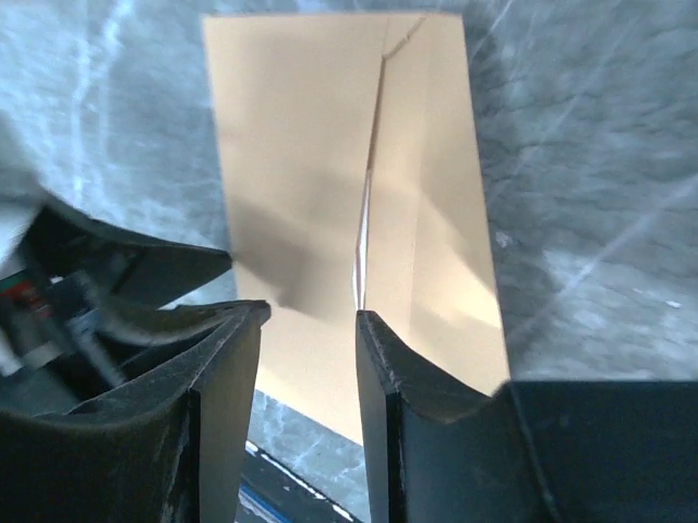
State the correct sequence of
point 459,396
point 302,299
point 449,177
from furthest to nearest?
point 302,299 > point 449,177 > point 459,396

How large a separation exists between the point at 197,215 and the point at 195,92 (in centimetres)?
7.1

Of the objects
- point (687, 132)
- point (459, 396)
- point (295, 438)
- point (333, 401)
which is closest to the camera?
point (459, 396)

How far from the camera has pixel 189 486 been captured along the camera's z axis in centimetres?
7.5

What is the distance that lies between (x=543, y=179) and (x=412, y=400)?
4.46 inches

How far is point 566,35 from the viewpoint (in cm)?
14.0

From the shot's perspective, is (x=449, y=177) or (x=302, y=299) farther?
(x=302, y=299)

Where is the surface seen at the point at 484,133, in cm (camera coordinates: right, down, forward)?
(4.6, -4.4, 16.5)

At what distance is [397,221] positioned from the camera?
197 mm

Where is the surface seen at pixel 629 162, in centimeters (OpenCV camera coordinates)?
(8.4, -3.0, 14.5)

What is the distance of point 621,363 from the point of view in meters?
0.17

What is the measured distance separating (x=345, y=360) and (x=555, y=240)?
125 mm

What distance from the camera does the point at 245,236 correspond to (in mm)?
255

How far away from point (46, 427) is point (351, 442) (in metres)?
0.26

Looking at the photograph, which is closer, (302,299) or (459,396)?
(459,396)

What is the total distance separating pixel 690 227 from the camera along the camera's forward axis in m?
0.14

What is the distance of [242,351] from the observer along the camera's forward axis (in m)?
0.12

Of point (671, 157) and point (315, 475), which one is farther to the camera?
point (315, 475)

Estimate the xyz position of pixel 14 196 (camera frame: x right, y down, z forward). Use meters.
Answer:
(-0.078, -0.015, 0.105)

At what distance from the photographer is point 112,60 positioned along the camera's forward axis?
0.852 ft

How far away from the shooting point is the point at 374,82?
17.8 centimetres

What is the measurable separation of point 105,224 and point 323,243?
0.10m

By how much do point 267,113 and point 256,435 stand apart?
233mm
